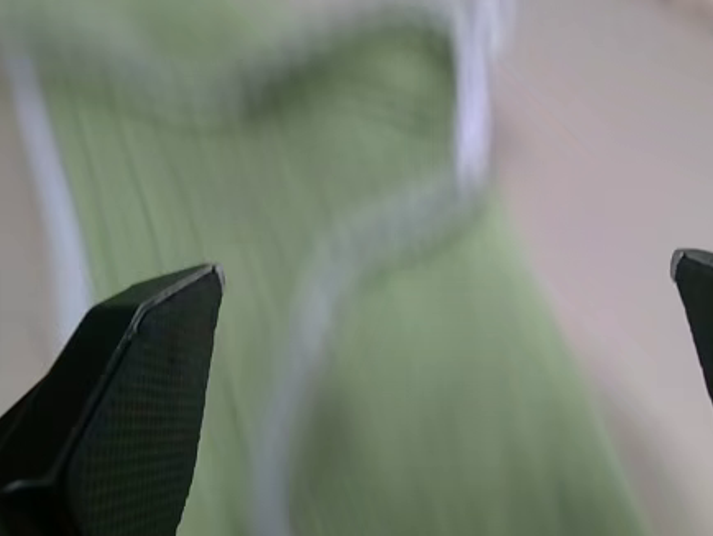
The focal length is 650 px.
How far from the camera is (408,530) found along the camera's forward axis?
153mm

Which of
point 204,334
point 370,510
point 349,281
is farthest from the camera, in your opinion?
point 349,281

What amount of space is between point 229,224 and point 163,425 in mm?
135

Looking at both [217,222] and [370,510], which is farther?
[217,222]

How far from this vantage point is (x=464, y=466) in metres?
0.17

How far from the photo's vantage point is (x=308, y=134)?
0.814ft

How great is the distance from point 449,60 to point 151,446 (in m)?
0.20

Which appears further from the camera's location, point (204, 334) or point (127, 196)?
point (127, 196)

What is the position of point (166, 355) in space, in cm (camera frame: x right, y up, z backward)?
(-2.3, -1.1, -8.1)

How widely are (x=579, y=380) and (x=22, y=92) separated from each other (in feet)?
0.71

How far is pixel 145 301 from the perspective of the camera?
0.08 m

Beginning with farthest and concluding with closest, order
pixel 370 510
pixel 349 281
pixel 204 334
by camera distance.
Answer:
pixel 349 281 → pixel 370 510 → pixel 204 334

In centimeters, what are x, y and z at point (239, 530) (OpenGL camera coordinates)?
(-2.6, -5.8, -14.5)

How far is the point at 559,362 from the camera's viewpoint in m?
0.20

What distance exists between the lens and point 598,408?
187 mm

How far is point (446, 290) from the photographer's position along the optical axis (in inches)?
8.22

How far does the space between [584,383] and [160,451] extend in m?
0.15

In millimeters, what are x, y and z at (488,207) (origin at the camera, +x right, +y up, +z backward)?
(50, 23, -243)

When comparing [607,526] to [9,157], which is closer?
[607,526]

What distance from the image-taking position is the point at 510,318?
8.12 inches

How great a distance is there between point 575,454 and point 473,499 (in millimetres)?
34

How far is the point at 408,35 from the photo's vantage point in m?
0.23

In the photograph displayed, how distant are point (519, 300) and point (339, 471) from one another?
88 mm
